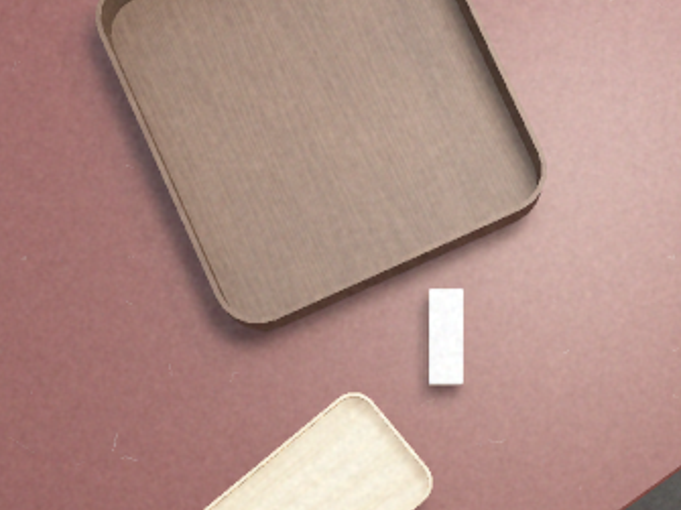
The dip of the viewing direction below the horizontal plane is 81 degrees.
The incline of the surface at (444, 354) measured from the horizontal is 0 degrees.
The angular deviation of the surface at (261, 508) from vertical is 90 degrees.
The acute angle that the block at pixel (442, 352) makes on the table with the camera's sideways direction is 89 degrees.
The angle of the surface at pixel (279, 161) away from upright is 90 degrees.
